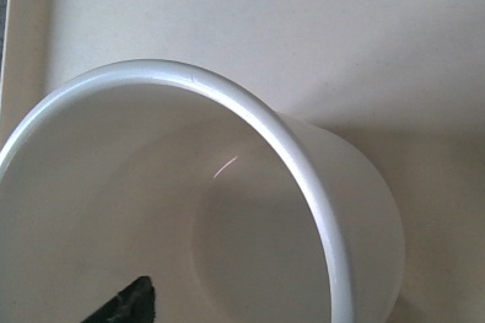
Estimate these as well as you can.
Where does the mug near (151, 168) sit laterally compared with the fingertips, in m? Should be 0.057 m to the left.
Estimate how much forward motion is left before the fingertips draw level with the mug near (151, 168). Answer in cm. Roughly 6.0 cm ahead of the tips.
